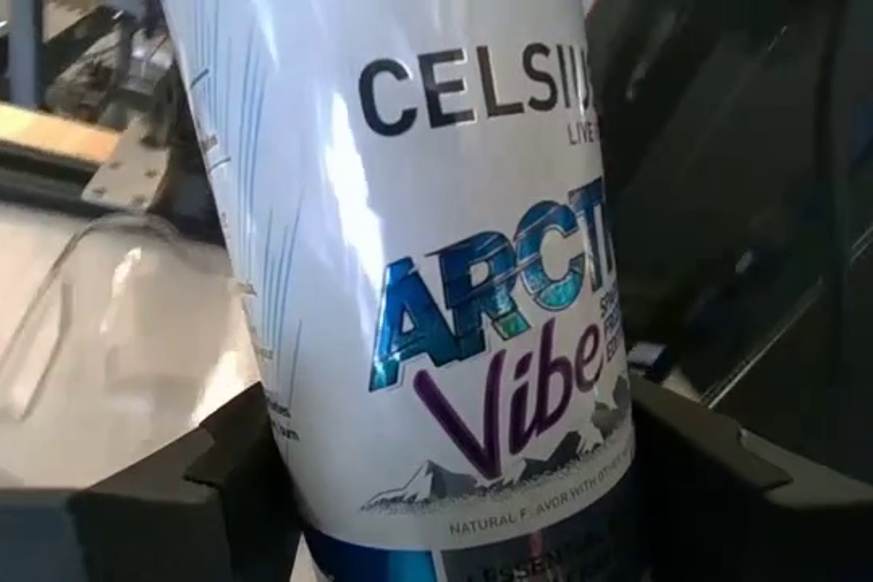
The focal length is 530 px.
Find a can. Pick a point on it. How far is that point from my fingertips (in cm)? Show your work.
Where the fingertips would meet: pixel (464, 387), depth ≈ 11.0 cm
Can: pixel (396, 112), depth ≈ 5.8 cm
Forward = object depth - fingertip depth = 5.8 - 11.0 = -5.2 cm
Right of the fingertips ≈ -1.2 cm
Down from the fingertips ≈ -4.0 cm
Distance = sqrt(forward^2 + right^2 + down^2) = sqrt((-5.2)^2 + (-1.2)^2 + (-4.0)^2) = 6.7 cm
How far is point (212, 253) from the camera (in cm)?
47.3
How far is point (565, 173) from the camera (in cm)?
6.6
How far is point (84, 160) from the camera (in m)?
0.492
